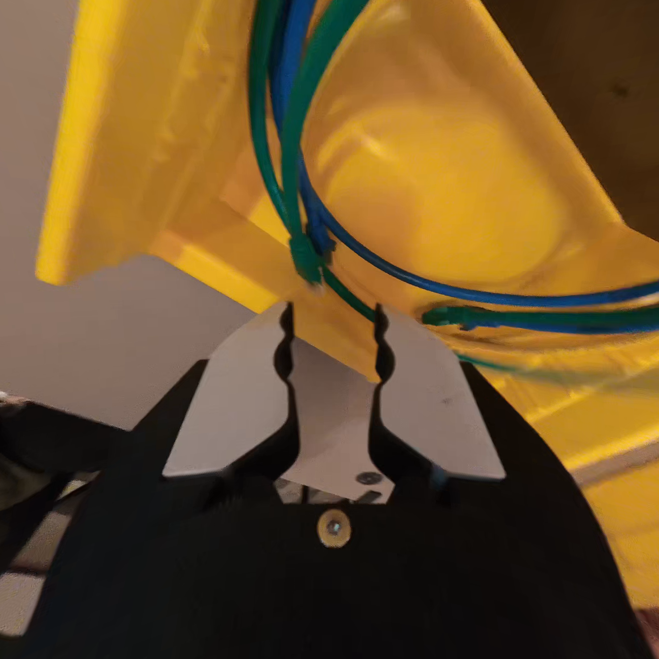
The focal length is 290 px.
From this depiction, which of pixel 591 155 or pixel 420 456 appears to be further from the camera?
pixel 591 155

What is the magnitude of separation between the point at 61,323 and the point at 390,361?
0.255m

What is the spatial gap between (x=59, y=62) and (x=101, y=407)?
10.57 inches

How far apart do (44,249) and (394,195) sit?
0.146 meters

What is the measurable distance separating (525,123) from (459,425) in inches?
5.85

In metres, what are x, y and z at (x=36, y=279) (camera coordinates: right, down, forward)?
(-0.196, -0.033, 0.199)

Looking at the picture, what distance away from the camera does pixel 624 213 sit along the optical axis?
0.475ft

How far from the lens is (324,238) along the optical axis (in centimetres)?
14.3

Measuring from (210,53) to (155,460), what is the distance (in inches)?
3.99

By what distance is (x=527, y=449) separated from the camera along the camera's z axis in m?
0.067

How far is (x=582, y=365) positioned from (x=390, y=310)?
10.9 centimetres

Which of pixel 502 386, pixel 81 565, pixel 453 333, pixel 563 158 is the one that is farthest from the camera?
pixel 453 333

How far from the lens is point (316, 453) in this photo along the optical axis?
1.096 ft

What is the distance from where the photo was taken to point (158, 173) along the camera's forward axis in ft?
0.294

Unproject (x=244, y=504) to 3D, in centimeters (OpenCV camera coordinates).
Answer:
(-1.6, 3.4, 5.7)

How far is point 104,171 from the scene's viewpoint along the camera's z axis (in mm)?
69

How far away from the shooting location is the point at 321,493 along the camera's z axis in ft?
4.788

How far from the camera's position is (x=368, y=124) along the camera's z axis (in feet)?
0.450

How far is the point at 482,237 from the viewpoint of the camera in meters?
0.170

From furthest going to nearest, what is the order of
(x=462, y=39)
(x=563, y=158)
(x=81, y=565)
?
(x=563, y=158) > (x=462, y=39) > (x=81, y=565)

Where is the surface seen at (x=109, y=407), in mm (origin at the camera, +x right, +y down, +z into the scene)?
(-210, 75, 286)

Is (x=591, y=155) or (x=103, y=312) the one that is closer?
(x=591, y=155)

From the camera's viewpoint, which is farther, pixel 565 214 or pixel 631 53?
pixel 565 214
